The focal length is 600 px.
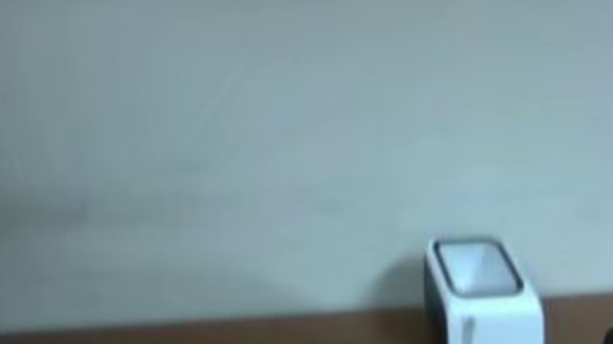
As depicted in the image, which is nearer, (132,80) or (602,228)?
(132,80)

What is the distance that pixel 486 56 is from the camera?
0.631 metres

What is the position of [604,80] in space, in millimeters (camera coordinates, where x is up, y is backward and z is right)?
(100, -650, 325)

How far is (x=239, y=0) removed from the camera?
59.3 cm

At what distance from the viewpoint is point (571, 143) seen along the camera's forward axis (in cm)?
66.4

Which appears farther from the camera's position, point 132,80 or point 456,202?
point 456,202

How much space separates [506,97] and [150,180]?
388mm

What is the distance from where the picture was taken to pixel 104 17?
0.585 meters

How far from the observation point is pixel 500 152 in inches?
25.91

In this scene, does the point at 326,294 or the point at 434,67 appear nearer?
the point at 434,67

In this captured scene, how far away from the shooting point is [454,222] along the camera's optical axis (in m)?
0.673

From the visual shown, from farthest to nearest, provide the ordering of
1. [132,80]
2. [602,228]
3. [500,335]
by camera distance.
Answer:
[602,228], [132,80], [500,335]

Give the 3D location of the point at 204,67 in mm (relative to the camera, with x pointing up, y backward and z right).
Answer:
(106, -605, -103)

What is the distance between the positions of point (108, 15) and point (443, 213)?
1.339ft

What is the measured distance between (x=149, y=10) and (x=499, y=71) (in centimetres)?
36.7

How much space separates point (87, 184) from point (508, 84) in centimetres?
45.5

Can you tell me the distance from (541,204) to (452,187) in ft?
0.352

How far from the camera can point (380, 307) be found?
0.677 meters

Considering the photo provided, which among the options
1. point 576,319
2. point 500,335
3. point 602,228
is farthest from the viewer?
point 602,228

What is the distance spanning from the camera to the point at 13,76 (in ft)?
1.938

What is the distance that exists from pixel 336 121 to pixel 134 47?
0.714 feet

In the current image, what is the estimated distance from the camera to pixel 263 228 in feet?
2.137

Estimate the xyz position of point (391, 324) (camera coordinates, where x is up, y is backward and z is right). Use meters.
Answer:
(-0.162, -0.644, 0.091)
